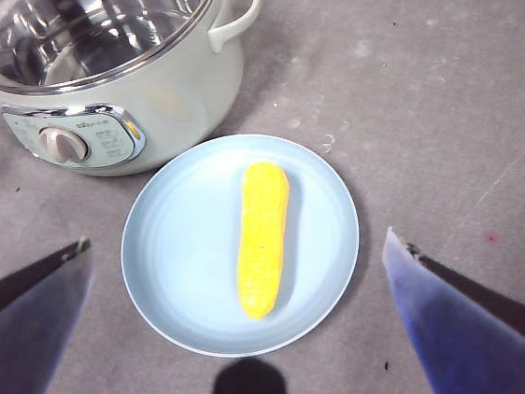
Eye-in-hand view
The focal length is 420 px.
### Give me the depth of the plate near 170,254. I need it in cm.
37.0 centimeters

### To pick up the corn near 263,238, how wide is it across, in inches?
1.4 inches

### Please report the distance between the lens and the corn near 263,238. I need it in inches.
12.9 inches

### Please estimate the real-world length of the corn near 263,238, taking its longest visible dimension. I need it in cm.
12.9 centimeters

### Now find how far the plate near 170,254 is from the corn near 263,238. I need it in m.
0.093 meters

